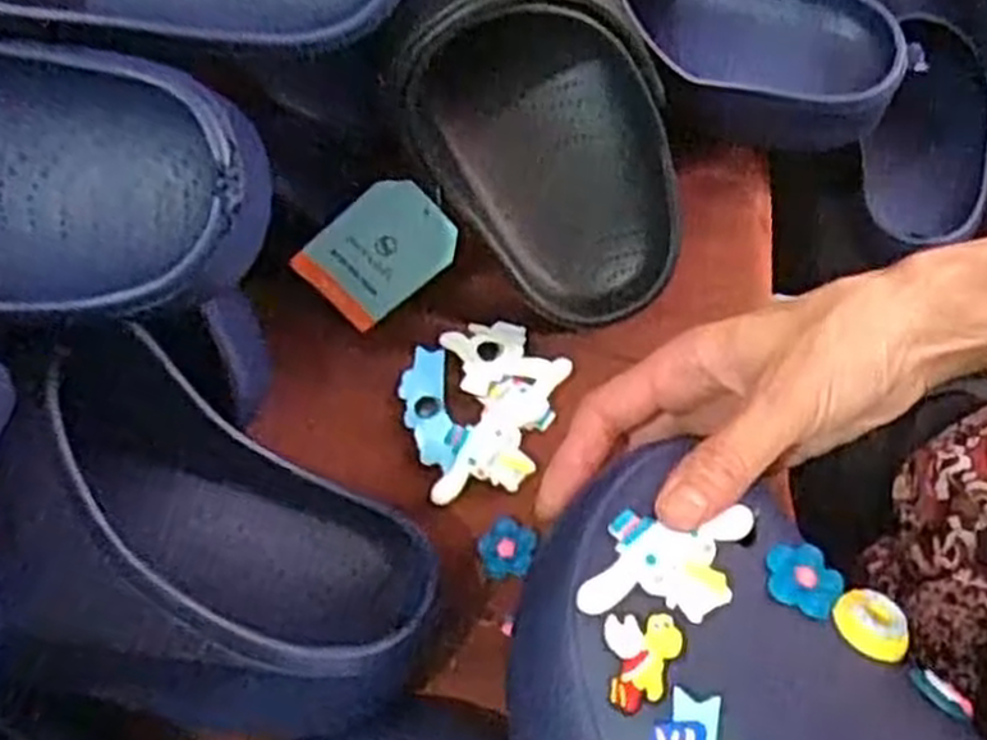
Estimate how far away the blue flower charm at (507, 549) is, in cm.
43.2
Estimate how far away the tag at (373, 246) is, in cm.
47.1
